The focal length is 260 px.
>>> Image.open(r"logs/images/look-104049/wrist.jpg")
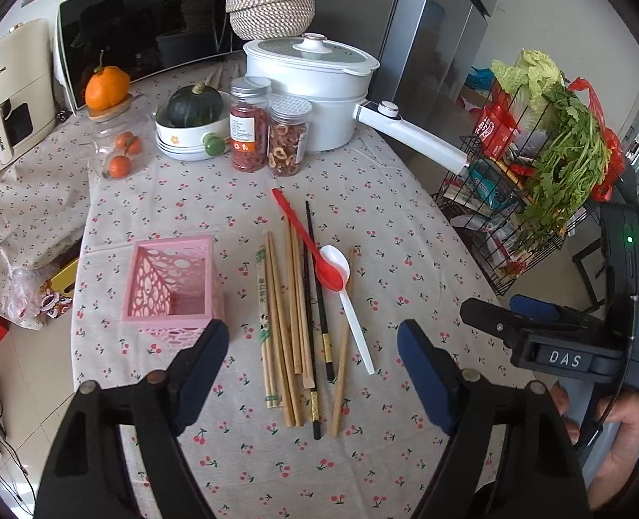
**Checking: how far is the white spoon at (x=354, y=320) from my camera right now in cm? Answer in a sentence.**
The distance from the camera to the white spoon at (x=354, y=320) is 28 centimetres.

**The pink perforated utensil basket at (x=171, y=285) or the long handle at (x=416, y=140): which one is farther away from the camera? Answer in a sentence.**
Between the pink perforated utensil basket at (x=171, y=285) and the long handle at (x=416, y=140), the object deeper in the scene is the long handle.

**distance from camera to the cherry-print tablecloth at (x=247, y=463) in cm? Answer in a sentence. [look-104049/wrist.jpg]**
The estimated depth of the cherry-print tablecloth at (x=247, y=463) from the camera is 19 centimetres.

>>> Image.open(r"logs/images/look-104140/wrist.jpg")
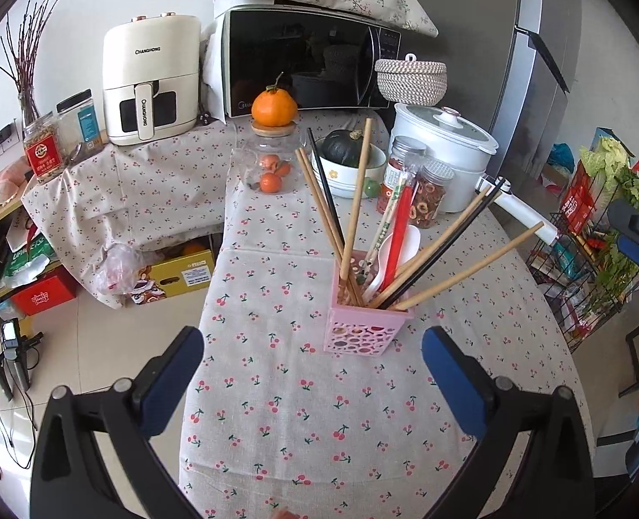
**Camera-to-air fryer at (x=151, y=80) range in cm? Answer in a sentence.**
In this image, the depth of the air fryer at (x=151, y=80) is roughly 34 centimetres.

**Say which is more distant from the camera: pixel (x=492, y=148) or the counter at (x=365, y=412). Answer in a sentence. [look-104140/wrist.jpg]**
Comparing pixel (x=492, y=148) with the counter at (x=365, y=412), the object at greater depth is pixel (x=492, y=148).

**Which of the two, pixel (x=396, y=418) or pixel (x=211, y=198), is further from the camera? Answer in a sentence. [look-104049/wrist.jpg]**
Between pixel (x=396, y=418) and pixel (x=211, y=198), the object deeper in the scene is pixel (x=211, y=198).

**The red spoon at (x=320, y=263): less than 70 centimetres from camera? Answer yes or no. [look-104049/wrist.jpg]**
yes

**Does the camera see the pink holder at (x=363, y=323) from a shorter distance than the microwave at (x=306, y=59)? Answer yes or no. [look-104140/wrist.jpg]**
yes

